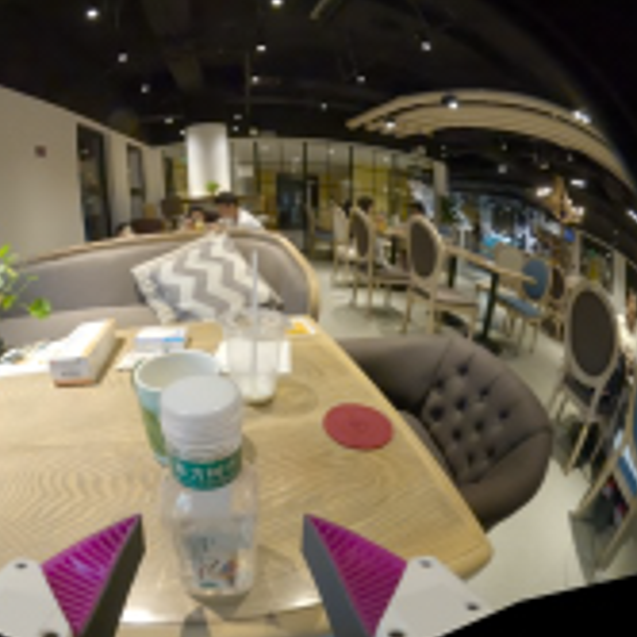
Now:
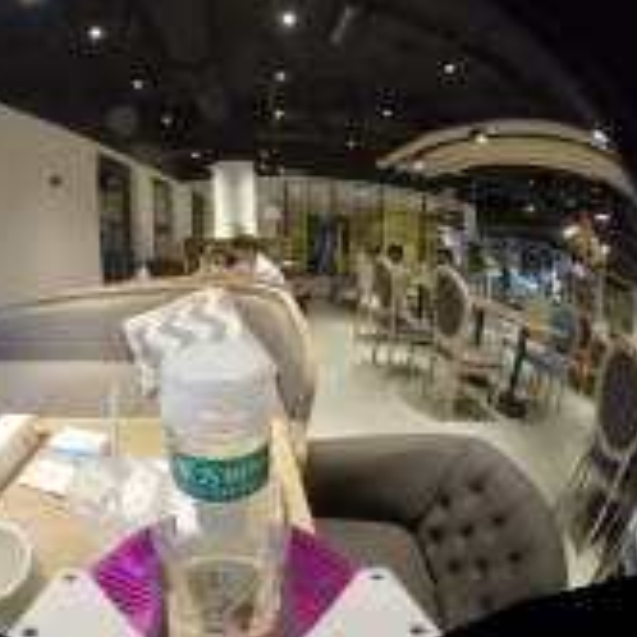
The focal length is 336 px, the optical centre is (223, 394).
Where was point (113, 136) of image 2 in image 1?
[91, 107]
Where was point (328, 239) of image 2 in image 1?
[297, 196]
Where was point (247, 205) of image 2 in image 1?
[221, 165]
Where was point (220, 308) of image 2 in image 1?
[226, 251]
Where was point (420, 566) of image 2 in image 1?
[429, 439]
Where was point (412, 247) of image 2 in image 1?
[382, 201]
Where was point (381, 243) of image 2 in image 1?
[351, 198]
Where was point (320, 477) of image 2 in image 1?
hidden
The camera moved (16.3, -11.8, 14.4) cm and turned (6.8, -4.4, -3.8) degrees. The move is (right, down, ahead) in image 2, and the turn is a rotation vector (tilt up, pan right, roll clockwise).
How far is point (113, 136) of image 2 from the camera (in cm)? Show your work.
Match in image 1: (91, 107)
Lens distortion: too large to triangulate
Depth by eye ≈ 282.4 cm
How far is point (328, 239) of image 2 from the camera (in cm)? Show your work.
Match in image 1: (297, 196)
Lens distortion: too large to triangulate
Depth by eye ≈ 550.2 cm
